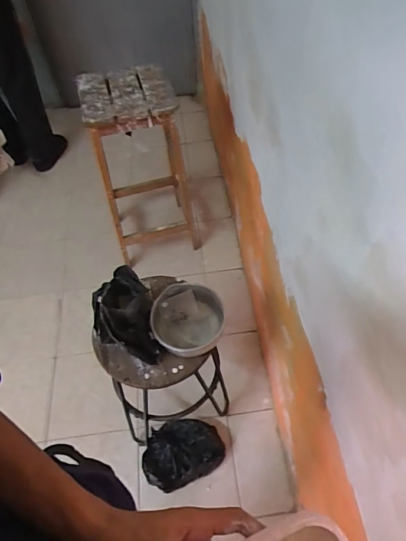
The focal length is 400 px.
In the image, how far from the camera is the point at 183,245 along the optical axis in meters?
1.822

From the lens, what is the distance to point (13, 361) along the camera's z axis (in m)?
1.537

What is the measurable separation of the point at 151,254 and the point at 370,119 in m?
1.044

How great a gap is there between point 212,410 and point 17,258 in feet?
3.761

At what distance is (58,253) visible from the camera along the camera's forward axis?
1814 mm

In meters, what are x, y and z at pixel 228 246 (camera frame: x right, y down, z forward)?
(0.121, -0.114, 1.879)

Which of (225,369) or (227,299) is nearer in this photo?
(225,369)

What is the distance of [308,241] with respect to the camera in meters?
0.804

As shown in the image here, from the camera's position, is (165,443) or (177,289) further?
(165,443)

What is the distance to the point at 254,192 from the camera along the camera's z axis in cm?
139.8

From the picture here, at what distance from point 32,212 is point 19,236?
0.571 ft

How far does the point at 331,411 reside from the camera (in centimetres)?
72.4

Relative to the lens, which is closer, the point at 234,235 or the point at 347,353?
the point at 347,353

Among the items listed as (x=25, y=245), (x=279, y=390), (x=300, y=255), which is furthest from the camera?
(x=25, y=245)

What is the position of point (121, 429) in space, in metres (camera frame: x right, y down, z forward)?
(-0.282, 0.549, 1.379)

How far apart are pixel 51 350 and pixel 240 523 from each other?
55.22 inches

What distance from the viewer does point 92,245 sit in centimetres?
182.4

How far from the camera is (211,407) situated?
1.361 meters

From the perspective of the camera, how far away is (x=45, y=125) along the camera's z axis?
2273mm

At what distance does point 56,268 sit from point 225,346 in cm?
85.1

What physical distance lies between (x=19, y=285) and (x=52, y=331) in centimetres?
34.4

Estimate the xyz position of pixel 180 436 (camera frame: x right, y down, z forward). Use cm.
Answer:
(-7.5, 55.0, 131.9)

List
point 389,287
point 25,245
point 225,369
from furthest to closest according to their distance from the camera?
point 25,245
point 225,369
point 389,287
